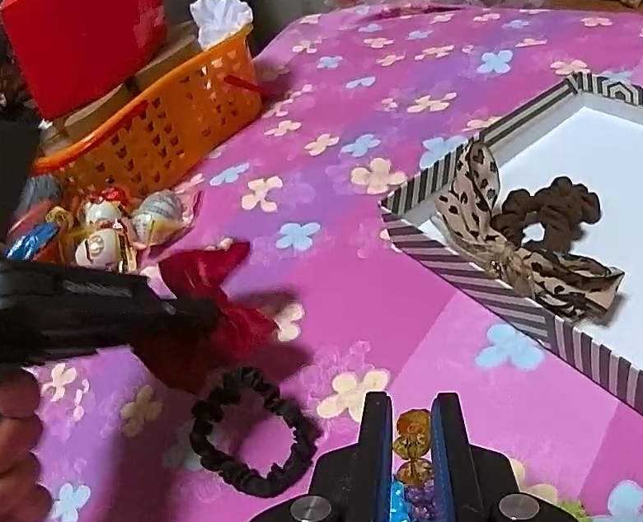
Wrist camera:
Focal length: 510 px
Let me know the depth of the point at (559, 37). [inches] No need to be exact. 21
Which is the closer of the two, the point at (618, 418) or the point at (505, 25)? point at (618, 418)
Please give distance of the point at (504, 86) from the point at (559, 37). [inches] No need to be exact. 6
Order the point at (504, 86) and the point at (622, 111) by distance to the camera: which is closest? point at (622, 111)
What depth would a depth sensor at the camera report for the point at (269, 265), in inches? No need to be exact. 15
